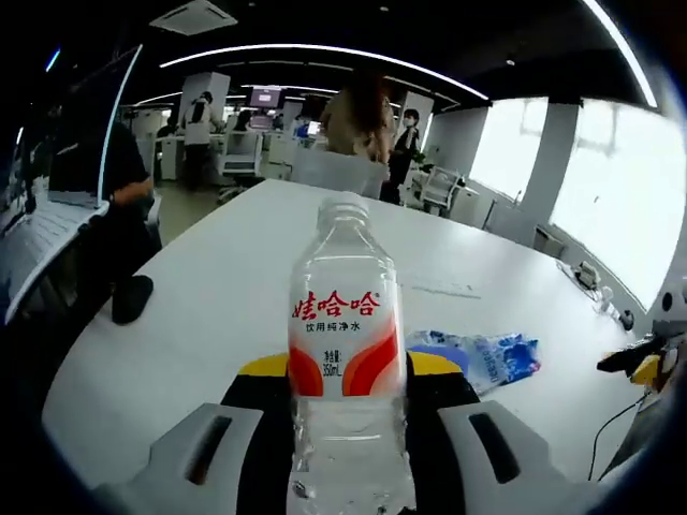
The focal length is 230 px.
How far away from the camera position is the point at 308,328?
85mm

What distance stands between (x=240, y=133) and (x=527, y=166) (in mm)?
3946

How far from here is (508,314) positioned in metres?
0.443

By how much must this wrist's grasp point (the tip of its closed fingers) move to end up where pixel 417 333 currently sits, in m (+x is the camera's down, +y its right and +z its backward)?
(0.073, 0.108, -0.209)

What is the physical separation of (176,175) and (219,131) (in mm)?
1307

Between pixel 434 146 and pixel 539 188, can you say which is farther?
pixel 434 146

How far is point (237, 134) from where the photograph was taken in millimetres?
2252

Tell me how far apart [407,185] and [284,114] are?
2.442m

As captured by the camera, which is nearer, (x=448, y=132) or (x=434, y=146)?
(x=448, y=132)

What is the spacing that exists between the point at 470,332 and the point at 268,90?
12.677ft

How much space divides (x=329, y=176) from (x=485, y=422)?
1086 mm

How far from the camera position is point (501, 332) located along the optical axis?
383mm

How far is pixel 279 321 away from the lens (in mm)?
310

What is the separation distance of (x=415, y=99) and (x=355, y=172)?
5431 mm

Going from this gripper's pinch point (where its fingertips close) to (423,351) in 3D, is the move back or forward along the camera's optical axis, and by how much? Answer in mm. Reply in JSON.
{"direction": "forward", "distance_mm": 175}

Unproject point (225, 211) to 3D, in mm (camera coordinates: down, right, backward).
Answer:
(-124, -359, -576)

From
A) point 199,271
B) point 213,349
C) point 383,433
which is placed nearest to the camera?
point 383,433

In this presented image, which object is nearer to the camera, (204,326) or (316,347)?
(316,347)

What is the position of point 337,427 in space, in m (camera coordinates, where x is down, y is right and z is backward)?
(0.066, -0.005, -0.068)

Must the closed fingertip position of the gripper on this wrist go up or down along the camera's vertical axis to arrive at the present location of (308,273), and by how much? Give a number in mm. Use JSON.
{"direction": "up", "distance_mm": 43}

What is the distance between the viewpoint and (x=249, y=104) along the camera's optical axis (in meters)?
2.676

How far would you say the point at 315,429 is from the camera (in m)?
0.068

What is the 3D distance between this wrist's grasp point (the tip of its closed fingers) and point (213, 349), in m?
0.218

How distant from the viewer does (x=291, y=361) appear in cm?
8.5

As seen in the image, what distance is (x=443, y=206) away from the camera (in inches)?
124.03

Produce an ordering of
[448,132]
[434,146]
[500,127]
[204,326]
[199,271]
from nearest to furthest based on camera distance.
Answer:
[204,326] → [199,271] → [500,127] → [448,132] → [434,146]

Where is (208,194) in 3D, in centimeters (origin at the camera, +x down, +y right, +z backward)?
(-87.4, -205.2, -274.2)
